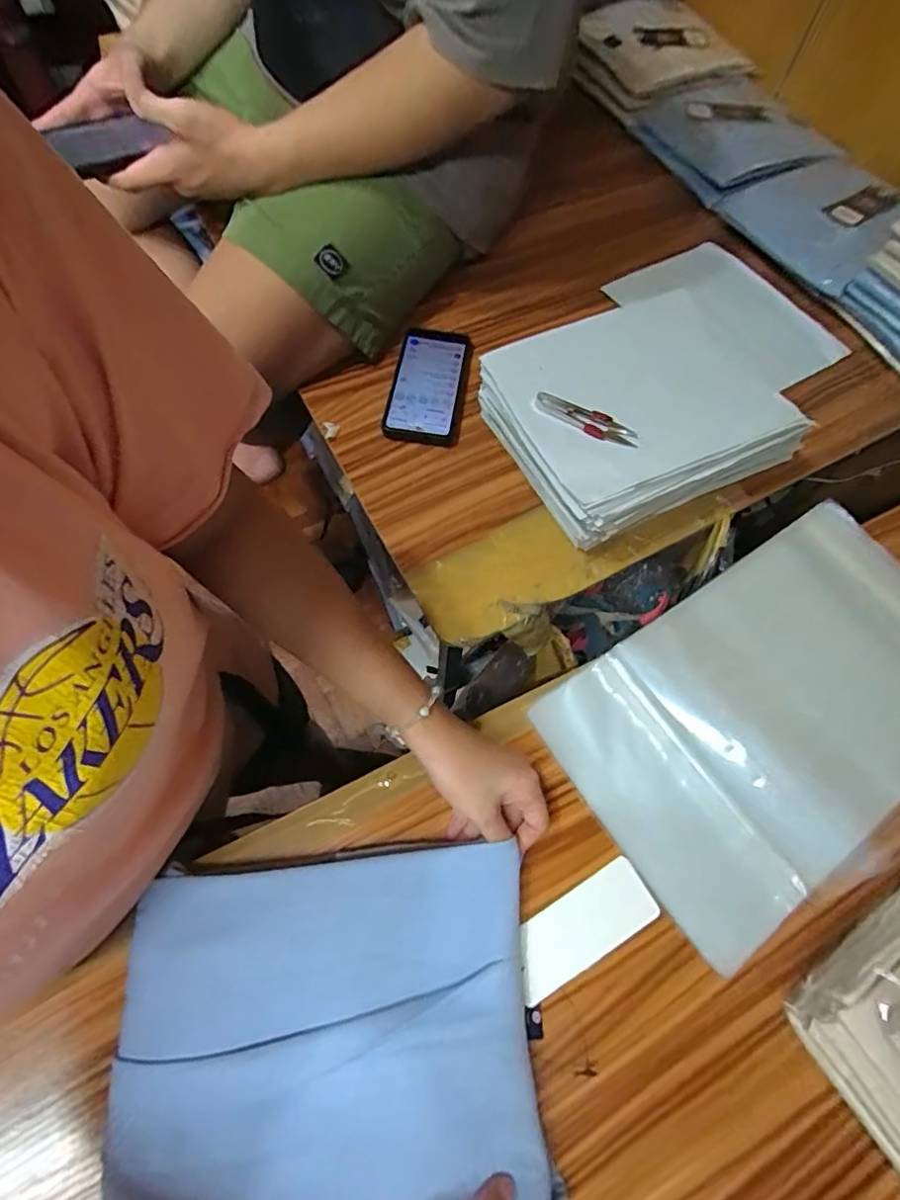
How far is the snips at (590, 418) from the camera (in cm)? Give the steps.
Edge pixels: (535, 401), (636, 440)
True size ≈ 10.4 cm
Size in the image = √((636 - 535)² + (440 - 401)²) = 108 px
Focal length ≈ 550 px
Depth = focal length · true size / size in the image = 550 · 10.4 / 108 = 53.0 cm
